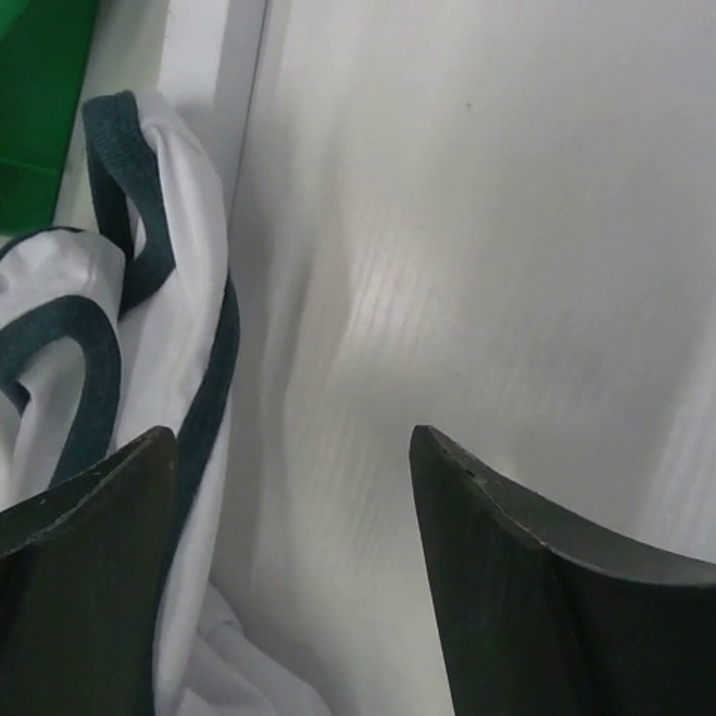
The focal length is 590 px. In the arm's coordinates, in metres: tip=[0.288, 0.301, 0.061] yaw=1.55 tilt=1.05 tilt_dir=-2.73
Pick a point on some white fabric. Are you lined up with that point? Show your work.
White fabric: pixel (209, 670)
Where the gripper would land if lowered straight down: (378, 430)
Gap right in the image ≈ -0.057 m
Gap up in the image ≈ -0.085 m
Image right, in the arm's axes = (cos(yaw), sin(yaw)) = (cos(1.55), sin(1.55)) = (0.021, 1.000)
Image up, in the arm's axes = (-sin(yaw), cos(yaw)) = (-1.000, 0.021)
Move = gap right × image right + gap up × image up = -0.057 × (0.021, 1.000) + (-0.085) × (-1.000, 0.021) = (0.084, -0.059) m
Target = tip + move = (0.288, 0.301) + (0.084, -0.059) = (0.372, 0.242) m
Distance to move = √(0.084² + (-0.059)²) = 0.103 m
Lined up (within 0.02 m)? 0.103 ≥ 0.02, so no
